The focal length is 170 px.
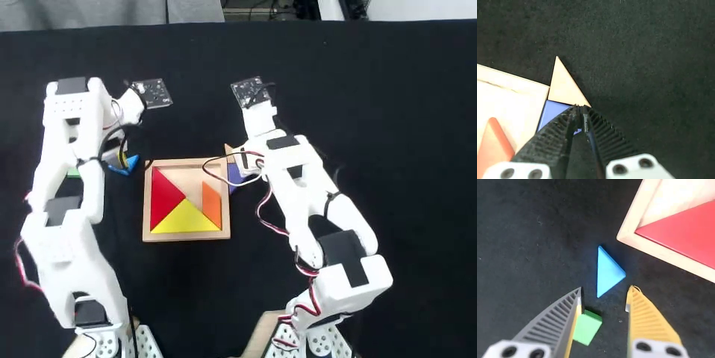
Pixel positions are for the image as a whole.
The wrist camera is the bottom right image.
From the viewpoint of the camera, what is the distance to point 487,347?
202 millimetres

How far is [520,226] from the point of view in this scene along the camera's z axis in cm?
14.3

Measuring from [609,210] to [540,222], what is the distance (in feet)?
0.189

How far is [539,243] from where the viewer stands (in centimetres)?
14.8

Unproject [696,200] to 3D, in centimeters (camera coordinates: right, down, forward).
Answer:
(7.4, -4.7, 12.1)

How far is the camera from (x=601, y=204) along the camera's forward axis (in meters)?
0.130

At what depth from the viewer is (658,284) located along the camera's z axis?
14.8 cm

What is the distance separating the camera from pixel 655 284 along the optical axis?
0.487ft

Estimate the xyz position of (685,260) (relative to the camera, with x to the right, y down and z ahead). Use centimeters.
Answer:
(7.4, -0.4, 13.5)

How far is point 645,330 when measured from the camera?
8.5cm

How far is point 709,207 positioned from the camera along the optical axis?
0.118m

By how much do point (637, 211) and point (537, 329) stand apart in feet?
0.338

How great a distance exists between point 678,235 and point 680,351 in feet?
0.284

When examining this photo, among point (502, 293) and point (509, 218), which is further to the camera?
point (502, 293)

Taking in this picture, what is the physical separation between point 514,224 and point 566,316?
0.094 m

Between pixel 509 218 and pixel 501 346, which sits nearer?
pixel 501 346

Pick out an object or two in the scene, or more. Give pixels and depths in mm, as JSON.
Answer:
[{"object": "blue triangle", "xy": [608, 272], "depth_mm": 146}]

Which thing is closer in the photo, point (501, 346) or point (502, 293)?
point (501, 346)
